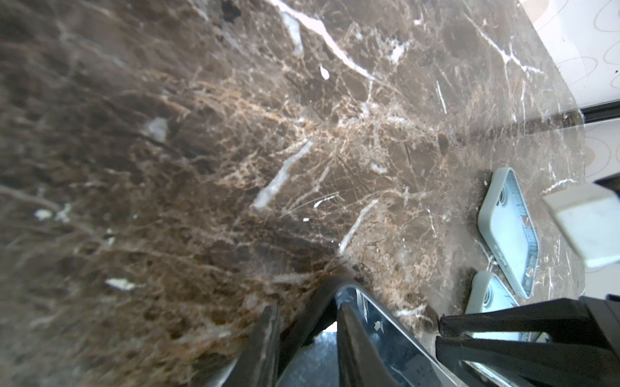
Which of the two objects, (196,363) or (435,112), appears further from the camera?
(435,112)

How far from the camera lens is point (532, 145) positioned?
0.999 ft

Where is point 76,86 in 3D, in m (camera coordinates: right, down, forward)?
(-0.071, -0.031, 0.067)

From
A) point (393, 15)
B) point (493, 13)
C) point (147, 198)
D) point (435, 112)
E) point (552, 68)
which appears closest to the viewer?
point (147, 198)

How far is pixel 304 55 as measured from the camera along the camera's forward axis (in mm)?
110

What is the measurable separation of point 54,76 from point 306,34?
0.319ft

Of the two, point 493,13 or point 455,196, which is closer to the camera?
point 455,196

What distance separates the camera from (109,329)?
0.230 ft

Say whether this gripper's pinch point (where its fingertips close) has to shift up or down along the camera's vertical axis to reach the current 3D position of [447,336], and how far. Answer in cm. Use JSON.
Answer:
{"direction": "down", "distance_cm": 4.3}

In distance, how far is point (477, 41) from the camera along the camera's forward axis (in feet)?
0.70

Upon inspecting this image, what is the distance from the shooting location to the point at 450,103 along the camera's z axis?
18.5 centimetres

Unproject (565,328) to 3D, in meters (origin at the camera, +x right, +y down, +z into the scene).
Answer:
(0.151, 0.074, 0.127)

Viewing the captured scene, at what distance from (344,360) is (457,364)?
12.1cm

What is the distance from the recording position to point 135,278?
0.241 ft

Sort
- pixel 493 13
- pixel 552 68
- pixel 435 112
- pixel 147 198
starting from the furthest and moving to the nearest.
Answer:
1. pixel 552 68
2. pixel 493 13
3. pixel 435 112
4. pixel 147 198

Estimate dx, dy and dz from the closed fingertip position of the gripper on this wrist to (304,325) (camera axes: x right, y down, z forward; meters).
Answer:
(0.000, 0.006, 0.006)

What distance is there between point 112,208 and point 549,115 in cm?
54.9

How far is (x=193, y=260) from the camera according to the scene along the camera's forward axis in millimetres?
83

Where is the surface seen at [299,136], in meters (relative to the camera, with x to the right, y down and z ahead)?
(-0.004, -0.026, 0.107)

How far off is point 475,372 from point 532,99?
1.166 feet

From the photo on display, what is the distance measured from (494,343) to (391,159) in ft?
0.40

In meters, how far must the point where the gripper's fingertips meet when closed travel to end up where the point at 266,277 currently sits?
0.02

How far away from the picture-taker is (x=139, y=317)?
7.4cm

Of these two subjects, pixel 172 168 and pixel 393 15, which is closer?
pixel 172 168

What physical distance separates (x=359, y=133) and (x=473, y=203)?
0.508 ft

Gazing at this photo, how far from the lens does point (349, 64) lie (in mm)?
125

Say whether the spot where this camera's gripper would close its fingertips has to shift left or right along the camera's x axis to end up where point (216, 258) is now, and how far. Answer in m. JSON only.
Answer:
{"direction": "left", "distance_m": 0.036}
